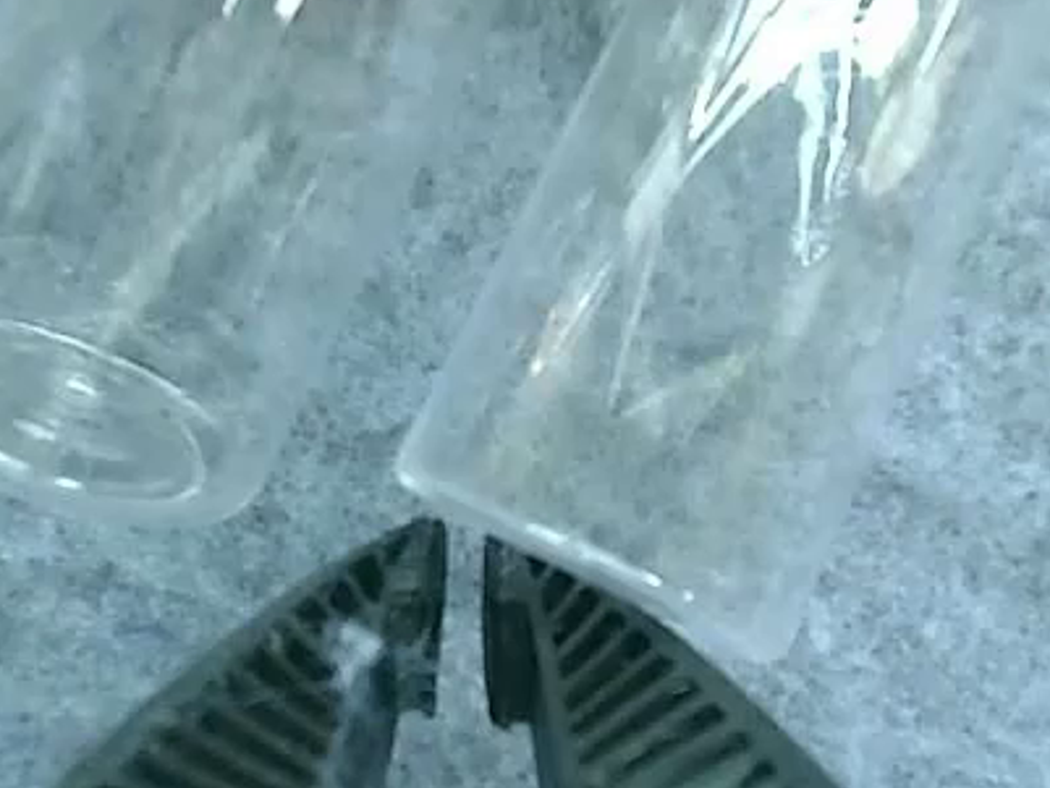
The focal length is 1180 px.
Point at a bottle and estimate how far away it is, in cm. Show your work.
Location: (669, 373)
Edge pixels: (609, 49), (962, 225)
Apparent size = √((962 - 609)² + (225 - 49)²) = 394 px
Real size ≈ 4.8 cm
Depth = focal length × real size / apparent size = 1180 × 4.8 / 394 = 14.4 cm
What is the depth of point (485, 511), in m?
0.135
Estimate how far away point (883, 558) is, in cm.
13.7
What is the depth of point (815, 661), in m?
0.135
